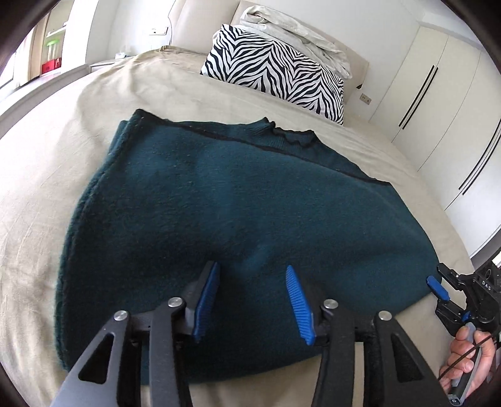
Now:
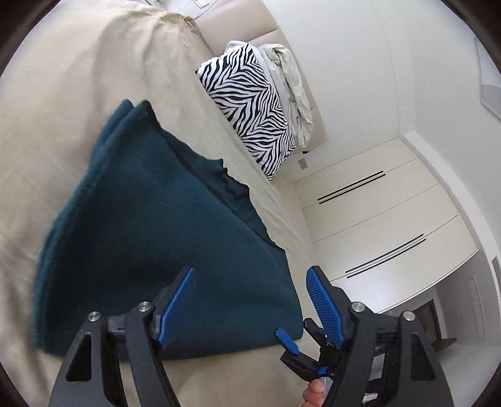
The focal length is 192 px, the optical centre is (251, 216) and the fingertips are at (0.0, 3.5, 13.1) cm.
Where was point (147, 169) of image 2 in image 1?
[163, 160]
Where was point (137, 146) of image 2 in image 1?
[143, 147]
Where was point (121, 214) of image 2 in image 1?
[134, 211]
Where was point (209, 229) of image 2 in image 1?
[271, 185]
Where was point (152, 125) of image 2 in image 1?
[155, 123]
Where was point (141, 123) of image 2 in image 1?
[140, 128]
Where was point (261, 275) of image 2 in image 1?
[371, 218]
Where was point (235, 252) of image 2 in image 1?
[321, 200]
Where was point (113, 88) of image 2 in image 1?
[110, 124]
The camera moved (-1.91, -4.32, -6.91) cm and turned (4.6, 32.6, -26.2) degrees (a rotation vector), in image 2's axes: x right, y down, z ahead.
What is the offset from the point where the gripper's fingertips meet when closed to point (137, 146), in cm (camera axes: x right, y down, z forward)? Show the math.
Same point in image 1: (143, 147)
Lens distortion: large, but it has little effect on this depth
Corrected for the turn = (143, 147) rotated by (-4.6, -32.6, 26.2) degrees = (3, 27)
Disparity in x = 3 − 137 = -134 px
Pixels from centre = 3 − 251 = -248 px
Depth = (focal length × move right − pixels from centre × move ahead) / disparity = (192 × (-1.91) − (-248) × (-6.91)) / (-134) = (-366.72 − 1713.68) / (-134) = -2080.4 / (-134) = 15.5 cm
Right of the camera ≈ -11.1 cm
Down from the camera ≈ -6.8 cm
Offset = (right, down, depth) − fingertips = (-11.1, -6.8, 15.5) − (0.0, 3.5, 13.1) = (-11.1, -10.3, 2.4) cm
Would closing now pinch that exact spot? no
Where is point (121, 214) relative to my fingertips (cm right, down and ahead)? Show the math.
Same point in image 1: (134, 211)
Lens distortion: large, but it has little effect on this depth
Corrected for the turn = (134, 211) rotated by (-4.6, -32.6, 26.2) degrees = (-97, 95)
Disparity in x = -97 − 121 = -218 px
Pixels from centre = -97 − 251 = -348 px
Depth = (focal length × move right − pixels from centre × move ahead) / disparity = (192 × (-1.91) − (-348) × (-6.91)) / (-218) = (-366.72 − 2404.68) / (-218) = -2771.4 / (-218) = 12.7 cm
Right of the camera ≈ -10.3 cm
Down from the camera ≈ -0.1 cm
Offset = (right, down, depth) − fingertips = (-10.3, -0.1, 12.7) − (0.0, 3.5, 13.1) = (-10.3, -3.6, -0.4) cm
Would closing now pinch that exact spot? no
